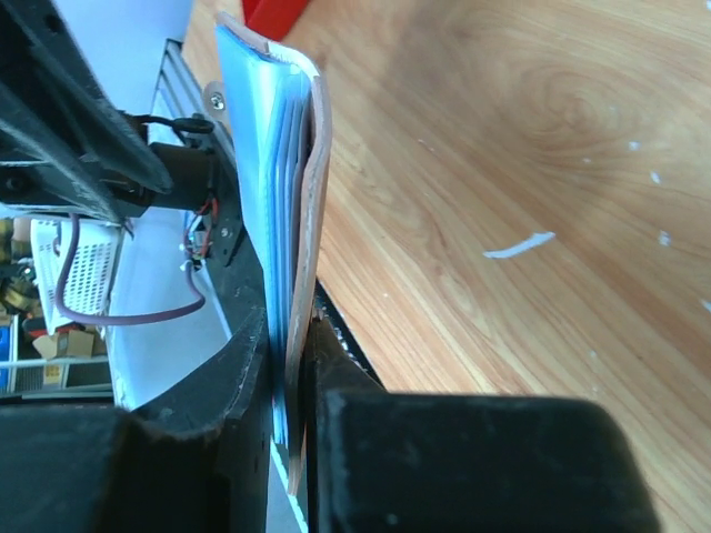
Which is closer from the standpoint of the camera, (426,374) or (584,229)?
(584,229)

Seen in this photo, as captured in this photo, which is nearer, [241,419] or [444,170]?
[241,419]

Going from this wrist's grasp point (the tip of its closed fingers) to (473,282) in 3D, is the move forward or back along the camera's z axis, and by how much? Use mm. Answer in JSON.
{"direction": "forward", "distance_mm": 79}

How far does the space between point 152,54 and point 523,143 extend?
62.8cm

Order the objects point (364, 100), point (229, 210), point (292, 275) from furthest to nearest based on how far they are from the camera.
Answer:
1. point (229, 210)
2. point (364, 100)
3. point (292, 275)

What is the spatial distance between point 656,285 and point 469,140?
103 millimetres

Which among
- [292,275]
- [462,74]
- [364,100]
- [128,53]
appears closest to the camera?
[292,275]

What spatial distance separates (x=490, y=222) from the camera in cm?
22.1

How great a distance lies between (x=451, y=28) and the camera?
0.801 feet

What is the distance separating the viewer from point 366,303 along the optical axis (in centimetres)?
28.8

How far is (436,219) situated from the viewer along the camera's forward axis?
0.247 meters

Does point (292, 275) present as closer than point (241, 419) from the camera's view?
No

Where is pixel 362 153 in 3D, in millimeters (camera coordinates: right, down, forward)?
(4, -70, 296)

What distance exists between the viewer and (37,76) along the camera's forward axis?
0.185 m

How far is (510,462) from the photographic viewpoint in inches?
1.28

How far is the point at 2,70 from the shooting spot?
0.580ft

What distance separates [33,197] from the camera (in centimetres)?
20.9

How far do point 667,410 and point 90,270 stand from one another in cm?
90.4

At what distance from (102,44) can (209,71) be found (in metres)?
0.225

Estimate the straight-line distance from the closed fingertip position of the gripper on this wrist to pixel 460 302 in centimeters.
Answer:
11.0

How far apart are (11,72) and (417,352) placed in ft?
0.737

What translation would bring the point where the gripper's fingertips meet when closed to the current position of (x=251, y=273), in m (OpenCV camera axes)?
(-0.069, -0.011, 0.255)

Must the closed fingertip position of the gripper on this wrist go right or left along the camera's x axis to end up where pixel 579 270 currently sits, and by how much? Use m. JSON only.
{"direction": "right", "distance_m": 0.105}

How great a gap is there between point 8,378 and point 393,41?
14.585 feet

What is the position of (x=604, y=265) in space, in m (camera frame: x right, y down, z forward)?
(0.091, 0.000, 0.183)

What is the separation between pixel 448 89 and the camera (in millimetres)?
244

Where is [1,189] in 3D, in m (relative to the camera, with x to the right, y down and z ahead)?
(-0.163, -0.036, 0.204)
